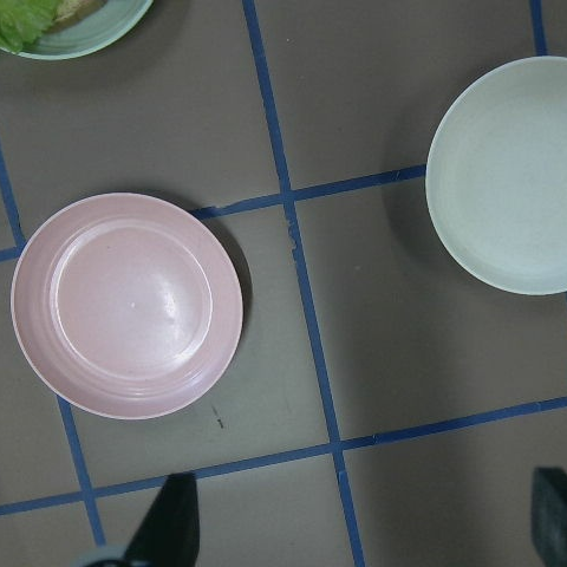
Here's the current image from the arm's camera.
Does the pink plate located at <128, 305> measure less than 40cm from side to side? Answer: yes
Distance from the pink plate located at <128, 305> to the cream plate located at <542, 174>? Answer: about 39.4cm
